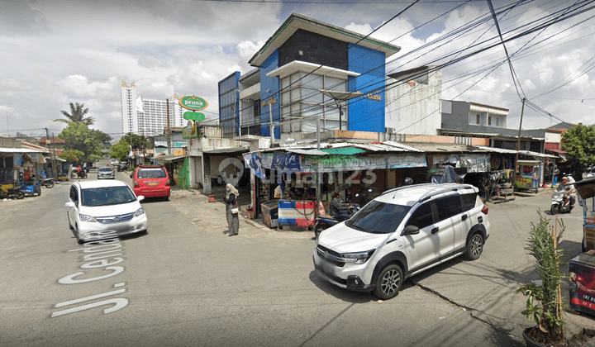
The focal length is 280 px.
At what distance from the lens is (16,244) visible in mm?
8039

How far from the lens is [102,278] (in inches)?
226

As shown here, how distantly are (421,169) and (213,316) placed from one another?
14007 mm

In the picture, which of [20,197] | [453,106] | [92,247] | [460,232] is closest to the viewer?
[460,232]

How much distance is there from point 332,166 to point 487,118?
28.0 metres

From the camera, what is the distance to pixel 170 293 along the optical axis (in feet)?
16.5

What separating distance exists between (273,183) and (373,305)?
7.25 meters

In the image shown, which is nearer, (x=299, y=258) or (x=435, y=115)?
(x=299, y=258)

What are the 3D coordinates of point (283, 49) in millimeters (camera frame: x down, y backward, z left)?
(-9920, -22406, 1161)

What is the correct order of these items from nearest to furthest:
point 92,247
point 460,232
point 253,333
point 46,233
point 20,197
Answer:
point 253,333 < point 460,232 < point 92,247 < point 46,233 < point 20,197

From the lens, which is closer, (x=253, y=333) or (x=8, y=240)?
(x=253, y=333)

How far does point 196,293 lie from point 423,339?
376cm

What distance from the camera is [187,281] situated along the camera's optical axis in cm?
557

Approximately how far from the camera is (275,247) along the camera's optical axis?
25.9 feet

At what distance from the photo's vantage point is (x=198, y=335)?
386 centimetres

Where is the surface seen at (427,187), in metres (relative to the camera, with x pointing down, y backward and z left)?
(0.34, -6.51, -3.04)

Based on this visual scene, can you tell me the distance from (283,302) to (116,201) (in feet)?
22.9

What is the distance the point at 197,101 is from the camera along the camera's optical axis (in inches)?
848

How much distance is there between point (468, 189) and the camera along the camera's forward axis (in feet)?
21.5

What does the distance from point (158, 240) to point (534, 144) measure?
32.4m

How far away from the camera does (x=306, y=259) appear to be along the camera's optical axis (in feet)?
22.3

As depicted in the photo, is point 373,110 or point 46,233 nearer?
point 46,233

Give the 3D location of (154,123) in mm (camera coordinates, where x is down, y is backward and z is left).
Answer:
(-10022, -55938, 28740)
